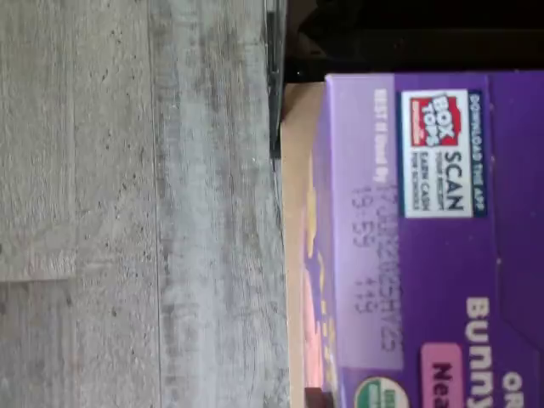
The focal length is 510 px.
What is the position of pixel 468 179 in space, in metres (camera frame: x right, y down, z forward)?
(0.037, -0.007, 0.101)

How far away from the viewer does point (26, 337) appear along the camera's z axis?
1.181ft

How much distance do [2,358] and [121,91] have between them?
0.675ft

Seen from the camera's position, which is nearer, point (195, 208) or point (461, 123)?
point (461, 123)

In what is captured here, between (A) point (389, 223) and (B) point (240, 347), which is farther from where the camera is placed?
(B) point (240, 347)

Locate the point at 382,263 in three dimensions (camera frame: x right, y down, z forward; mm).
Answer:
(20, 10, 100)

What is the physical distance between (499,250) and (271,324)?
0.925 ft

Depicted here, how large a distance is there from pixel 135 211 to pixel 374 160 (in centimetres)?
29.5

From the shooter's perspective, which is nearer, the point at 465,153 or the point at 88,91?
the point at 465,153

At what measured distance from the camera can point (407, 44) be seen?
252 mm

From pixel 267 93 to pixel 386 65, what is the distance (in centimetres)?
13.7

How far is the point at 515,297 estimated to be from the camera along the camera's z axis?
98 mm

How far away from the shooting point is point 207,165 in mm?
375

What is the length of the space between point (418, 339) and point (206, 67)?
32.2 cm

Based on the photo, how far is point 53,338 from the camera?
0.360 meters

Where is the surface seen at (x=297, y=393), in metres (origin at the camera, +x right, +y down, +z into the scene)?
(0.011, 0.103, 0.295)

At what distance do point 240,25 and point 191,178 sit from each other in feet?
0.396

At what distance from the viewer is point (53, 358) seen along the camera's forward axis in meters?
0.359

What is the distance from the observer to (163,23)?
1.257ft

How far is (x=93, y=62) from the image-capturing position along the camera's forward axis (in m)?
0.378

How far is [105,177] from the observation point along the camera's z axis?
371 millimetres
